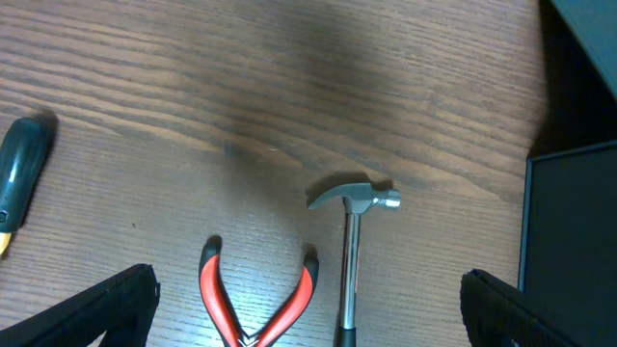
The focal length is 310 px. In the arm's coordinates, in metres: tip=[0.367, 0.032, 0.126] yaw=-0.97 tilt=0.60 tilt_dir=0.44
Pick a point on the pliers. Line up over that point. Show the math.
Pliers: at (219, 308)
Going straight down, the gripper lands at: (288, 245)
Gap right in the image: about -0.047 m
Gap up in the image: about -0.042 m
Image right, in the arm's axes = (cos(yaw), sin(yaw)) = (cos(-0.97), sin(-0.97)) = (0.565, -0.825)
Image up, in the arm's axes = (-sin(yaw), cos(yaw)) = (0.825, 0.565)
Move = gap right * image right + gap up * image up = -0.047 * (0.565, -0.825) + (-0.042) * (0.825, 0.565) = (-0.061, 0.015) m
Goal = tip + move = (0.367, 0.032) + (-0.061, 0.015) = (0.306, 0.047) m
Distance to move = sqrt((-0.061)^2 + 0.015^2) = 0.063 m
Lined up to begin with (within 0.02 m)? 0.063 >= 0.02, so no
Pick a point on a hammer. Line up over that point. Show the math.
Hammer: at (362, 198)
Going straight down, the gripper lands at: (288, 245)
Gap right in the image: about 0.053 m
Gap up in the image: about 0.034 m
Image right, in the arm's axes = (cos(yaw), sin(yaw)) = (cos(-0.97), sin(-0.97)) = (0.565, -0.825)
Image up, in the arm's axes = (-sin(yaw), cos(yaw)) = (0.825, 0.565)
Move = gap right * image right + gap up * image up = 0.053 * (0.565, -0.825) + 0.034 * (0.825, 0.565) = (0.058, -0.025) m
Goal = tip + move = (0.367, 0.032) + (0.058, -0.025) = (0.425, 0.007) m
Distance to move = sqrt(0.058^2 + (-0.025)^2) = 0.063 m
Lined up to begin with (within 0.02 m)? 0.063 >= 0.02, so no
